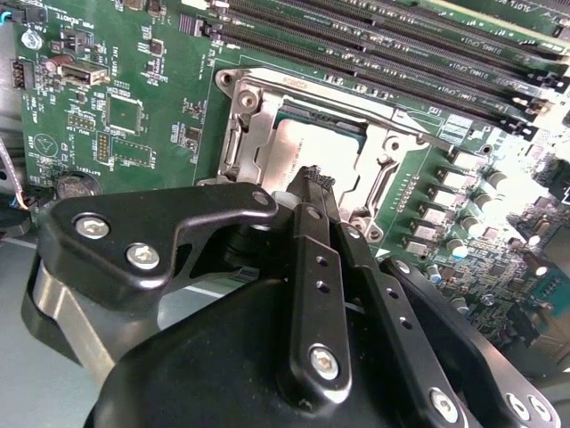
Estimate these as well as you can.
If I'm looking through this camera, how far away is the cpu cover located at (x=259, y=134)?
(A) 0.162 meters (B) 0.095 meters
(A) 0.162 meters
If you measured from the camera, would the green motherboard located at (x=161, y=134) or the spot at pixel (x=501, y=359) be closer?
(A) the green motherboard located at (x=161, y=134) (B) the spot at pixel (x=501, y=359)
(B) the spot at pixel (x=501, y=359)
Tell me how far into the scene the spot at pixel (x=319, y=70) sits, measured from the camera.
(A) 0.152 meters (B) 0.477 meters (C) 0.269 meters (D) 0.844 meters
(A) 0.152 meters
